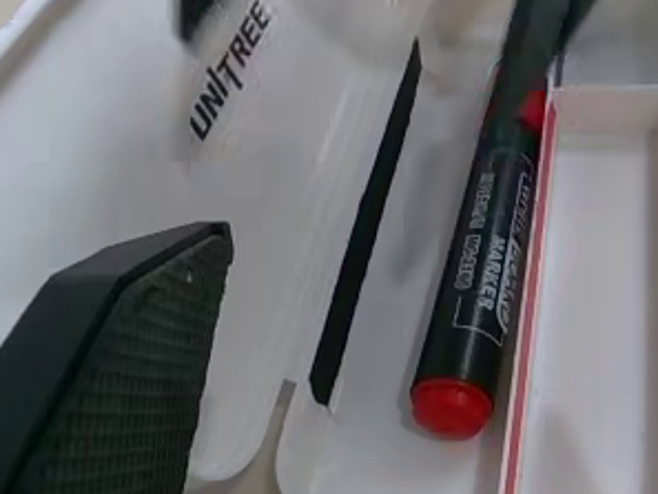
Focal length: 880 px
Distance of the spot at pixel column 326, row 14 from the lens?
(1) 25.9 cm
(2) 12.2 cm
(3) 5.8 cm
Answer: 1
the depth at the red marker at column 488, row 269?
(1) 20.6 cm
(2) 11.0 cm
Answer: 1
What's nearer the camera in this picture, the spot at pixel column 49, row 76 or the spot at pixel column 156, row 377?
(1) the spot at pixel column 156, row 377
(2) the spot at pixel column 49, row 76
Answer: 1
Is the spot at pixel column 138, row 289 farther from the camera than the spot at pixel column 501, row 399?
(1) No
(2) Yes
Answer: 1
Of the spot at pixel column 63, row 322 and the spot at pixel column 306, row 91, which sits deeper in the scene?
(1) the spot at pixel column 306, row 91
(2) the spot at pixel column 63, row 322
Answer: 1
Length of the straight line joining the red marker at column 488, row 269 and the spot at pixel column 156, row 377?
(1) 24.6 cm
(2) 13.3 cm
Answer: 2
